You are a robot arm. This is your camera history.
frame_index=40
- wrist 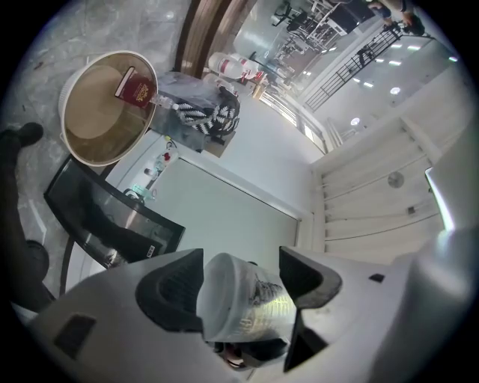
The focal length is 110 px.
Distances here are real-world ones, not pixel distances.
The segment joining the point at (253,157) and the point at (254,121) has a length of 3 feet.
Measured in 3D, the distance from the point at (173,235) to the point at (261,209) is 4 feet.
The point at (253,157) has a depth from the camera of 5 feet.
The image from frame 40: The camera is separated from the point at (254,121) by 7 feet.
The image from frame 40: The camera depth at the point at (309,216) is 6 feet.
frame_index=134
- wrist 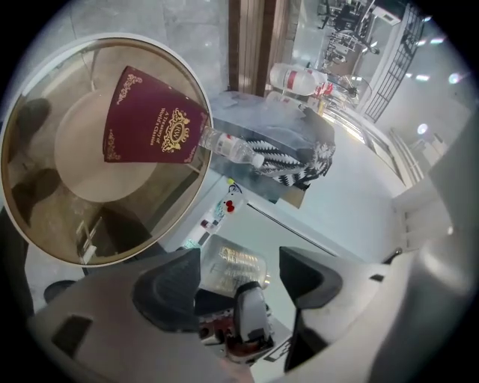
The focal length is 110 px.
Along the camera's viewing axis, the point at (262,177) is 2 feet out.
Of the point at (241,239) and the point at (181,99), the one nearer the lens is the point at (181,99).
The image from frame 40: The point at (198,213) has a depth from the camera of 4 feet.
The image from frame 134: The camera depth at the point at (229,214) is 3 feet.
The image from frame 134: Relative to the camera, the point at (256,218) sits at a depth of 4 feet.
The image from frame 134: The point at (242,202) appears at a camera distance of 3 feet.
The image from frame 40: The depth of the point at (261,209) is 5 feet.
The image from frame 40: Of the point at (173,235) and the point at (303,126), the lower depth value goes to the point at (173,235).
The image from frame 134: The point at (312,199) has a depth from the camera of 3 feet.
